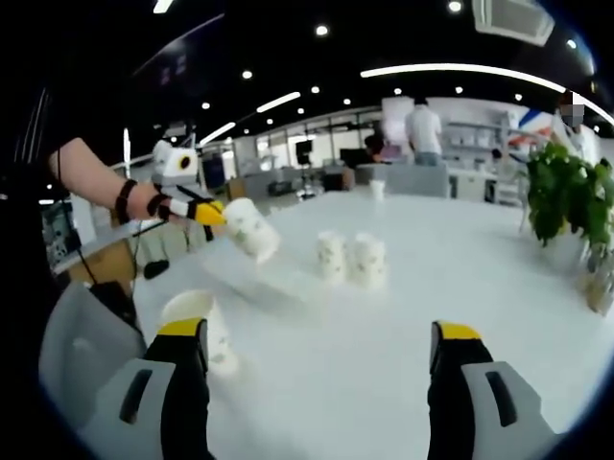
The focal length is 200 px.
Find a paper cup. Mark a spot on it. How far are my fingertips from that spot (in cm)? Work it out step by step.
Where the fingertips would meet: at (333, 316), depth ≈ 12.8 cm
Paper cup: at (252, 234), depth ≈ 27.1 cm
Forward = object depth − fingertip depth = 27.1 − 12.8 = 14.3 cm
Right of the fingertips ≈ -9.9 cm
Down from the fingertips ≈ -5.4 cm
Total distance = √(forward² + right² + down²) = √(14.3² + (-9.9)² + (-5.4)²) = 18.2 cm
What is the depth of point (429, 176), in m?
0.971
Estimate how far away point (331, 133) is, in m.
5.764
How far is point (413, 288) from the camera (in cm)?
32.3
